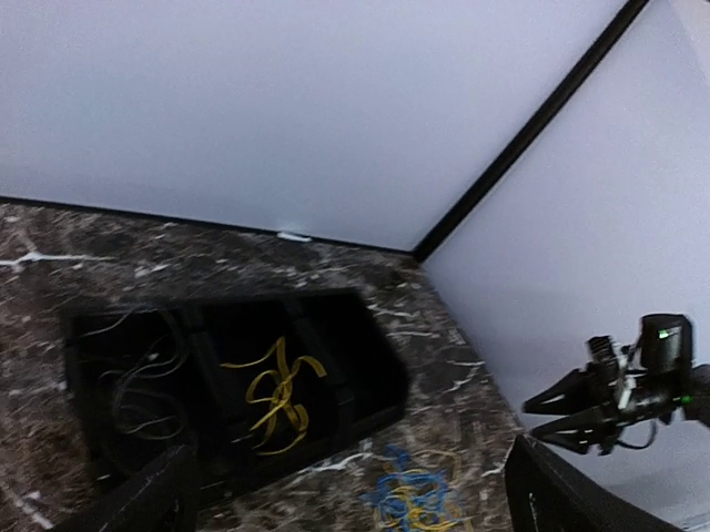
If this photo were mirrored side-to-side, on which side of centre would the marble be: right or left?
right
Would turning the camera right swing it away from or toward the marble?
away from
